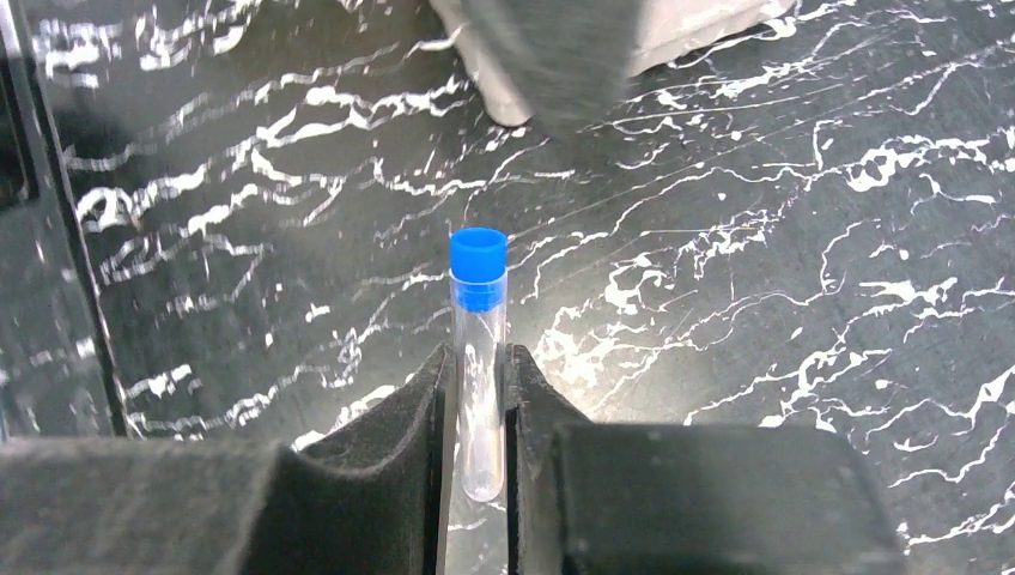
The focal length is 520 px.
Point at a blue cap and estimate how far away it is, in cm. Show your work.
Position in the image: (476, 242)
Endpoints: (478, 228), (478, 312)
Size in pixels = 312 - 228 = 84 px
Actual size ≈ 1.9 cm
Distance from the camera = focal length * actual size / size in pixels = 520 * 1.9 / 84 = 11.8 cm
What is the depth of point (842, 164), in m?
0.360
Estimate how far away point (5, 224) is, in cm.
35.3
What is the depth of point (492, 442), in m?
0.141
